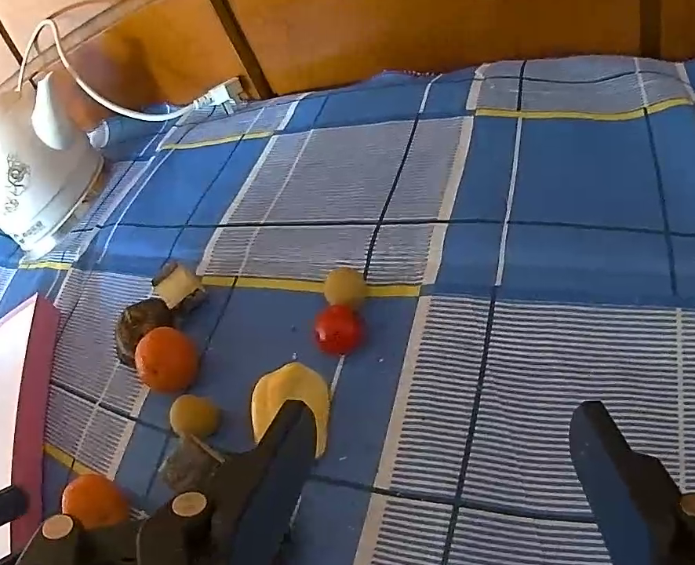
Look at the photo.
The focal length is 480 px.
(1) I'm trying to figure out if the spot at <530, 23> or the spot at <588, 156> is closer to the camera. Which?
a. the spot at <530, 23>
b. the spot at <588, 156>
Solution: b. the spot at <588, 156>
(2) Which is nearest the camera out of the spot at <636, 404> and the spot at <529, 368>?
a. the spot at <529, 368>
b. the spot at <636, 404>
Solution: b. the spot at <636, 404>
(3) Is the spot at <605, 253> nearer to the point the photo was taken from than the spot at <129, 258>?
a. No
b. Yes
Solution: b. Yes
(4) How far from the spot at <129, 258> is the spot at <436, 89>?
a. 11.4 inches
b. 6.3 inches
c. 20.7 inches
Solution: a. 11.4 inches
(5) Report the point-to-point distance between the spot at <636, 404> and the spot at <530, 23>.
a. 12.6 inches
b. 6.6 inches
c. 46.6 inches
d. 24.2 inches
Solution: a. 12.6 inches
